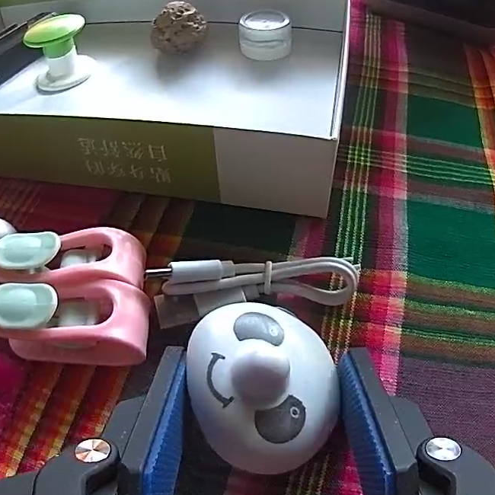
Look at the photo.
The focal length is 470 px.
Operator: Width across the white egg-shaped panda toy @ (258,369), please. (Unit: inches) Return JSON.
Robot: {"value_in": 1.4}
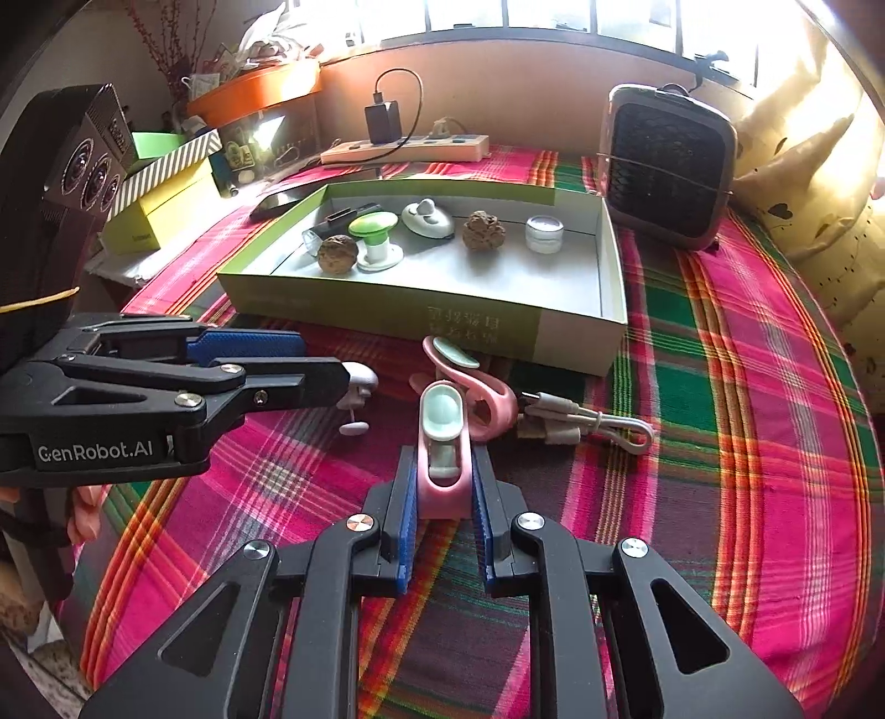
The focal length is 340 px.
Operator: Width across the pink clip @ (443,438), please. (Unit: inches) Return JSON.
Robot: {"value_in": 0.7}
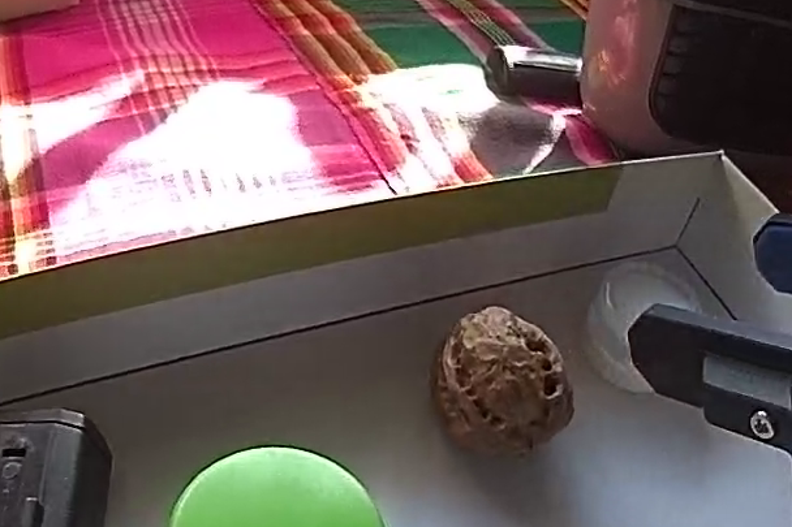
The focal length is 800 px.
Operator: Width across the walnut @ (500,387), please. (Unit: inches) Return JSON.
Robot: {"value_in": 1.0}
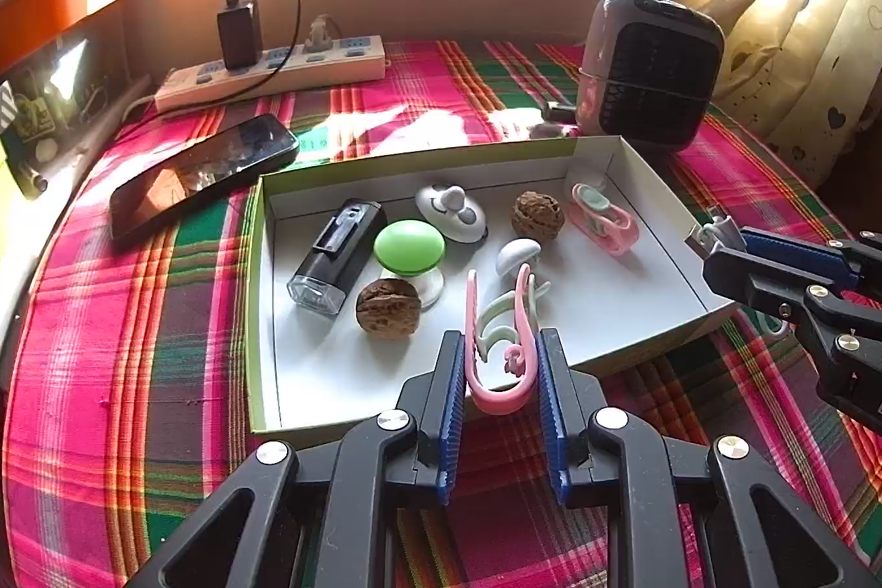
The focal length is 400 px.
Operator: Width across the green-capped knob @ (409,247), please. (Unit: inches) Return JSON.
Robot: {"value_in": 1.3}
